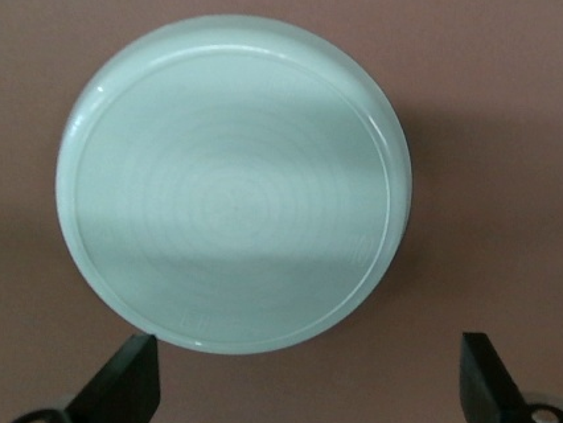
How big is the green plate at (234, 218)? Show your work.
True span ≈ 17.6 cm
Edge pixels: (56, 185), (411, 185)
Span in pixels = 411 − 56 = 355 px
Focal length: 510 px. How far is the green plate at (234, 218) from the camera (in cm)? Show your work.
Distance = focal length × true span / span in pixels = 510 × 17.6 / 355 = 25.3 cm
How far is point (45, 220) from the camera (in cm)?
26.5
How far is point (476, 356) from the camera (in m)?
0.132
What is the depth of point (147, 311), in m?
0.265
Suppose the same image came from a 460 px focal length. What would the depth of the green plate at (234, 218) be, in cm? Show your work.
Distance = focal length × true span / span in pixels = 460 × 17.6 / 355 = 22.8 cm
